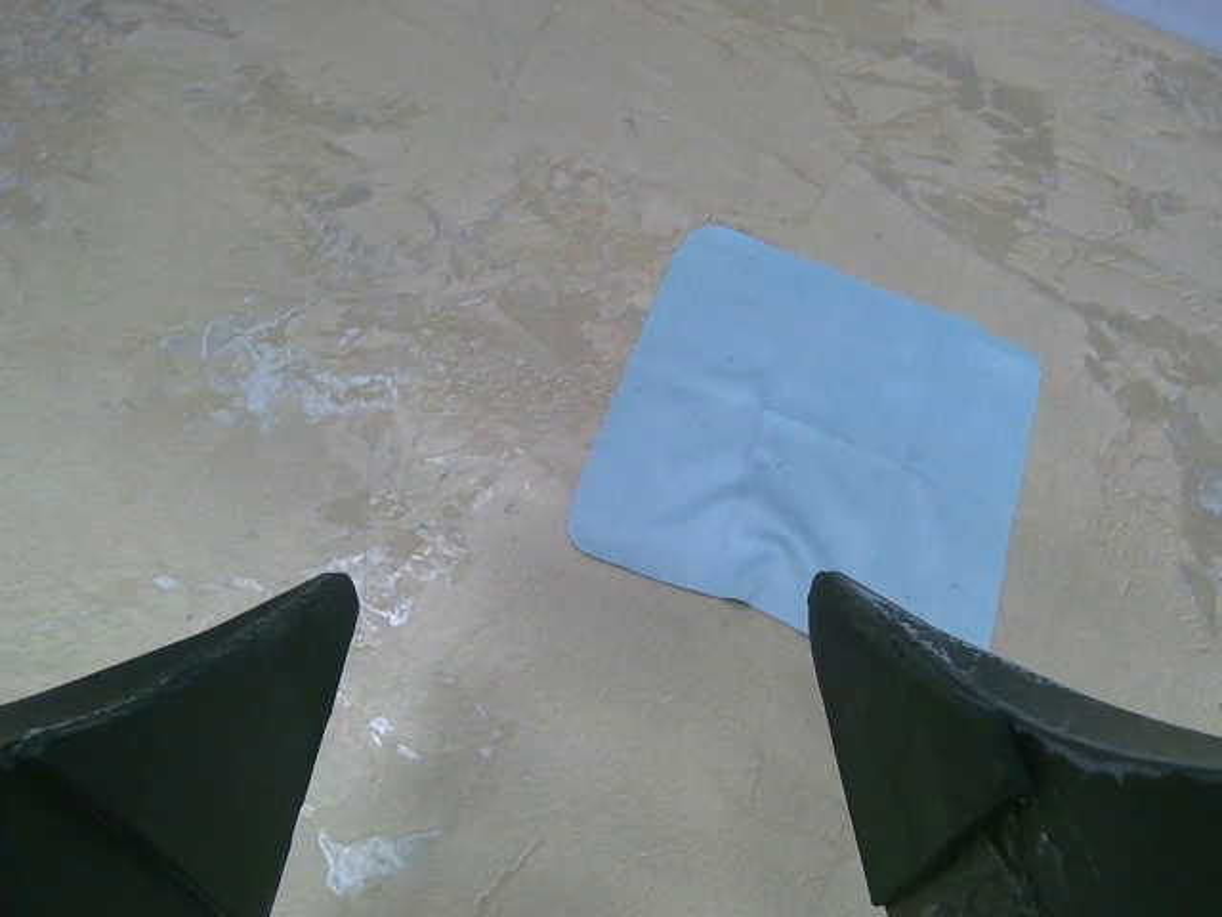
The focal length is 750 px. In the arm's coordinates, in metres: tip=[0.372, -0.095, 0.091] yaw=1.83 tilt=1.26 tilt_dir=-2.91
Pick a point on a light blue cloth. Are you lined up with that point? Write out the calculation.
Light blue cloth: at (808, 421)
Where the gripper would land if lowered straight down: (564, 656)
Gap right in the picture ≈ 0.080 m
Gap up in the picture ≈ 0.079 m
Picture right, in the arm's axes = (cos(yaw), sin(yaw)) = (cos(1.83), sin(1.83)) = (-0.256, 0.967)
Picture up, in the arm's axes = (-sin(yaw), cos(yaw)) = (-0.967, -0.256)
Move = gap right · picture right + gap up · picture up = 0.080 · (-0.256, 0.967) + 0.079 · (-0.967, -0.256) = (-0.097, 0.057) m
Goal = tip + move = (0.372, -0.095) + (-0.097, 0.057) = (0.275, -0.038) m
Distance to move = √((-0.097)² + 0.057²) = 0.113 m
Lined up (within 0.02 m)? 0.113 ≥ 0.02, so no
